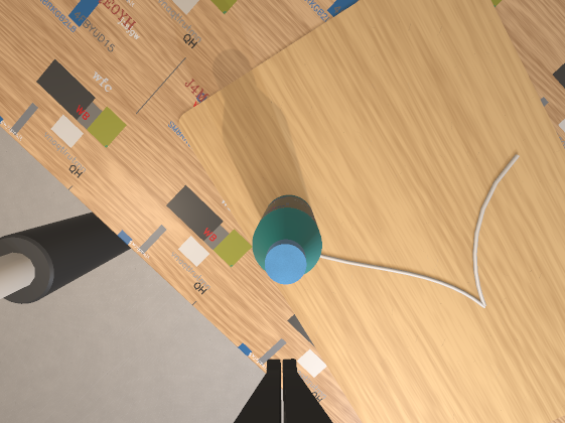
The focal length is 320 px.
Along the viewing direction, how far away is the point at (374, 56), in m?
Close to 0.356 m.
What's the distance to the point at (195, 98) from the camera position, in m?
That's 0.372 m.
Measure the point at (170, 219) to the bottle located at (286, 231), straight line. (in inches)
I get 8.1 in.
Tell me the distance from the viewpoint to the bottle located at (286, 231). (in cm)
Maybe 25.1 cm.
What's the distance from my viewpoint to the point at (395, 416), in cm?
Somewhere near 43.1 cm.
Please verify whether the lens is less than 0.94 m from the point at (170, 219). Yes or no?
yes
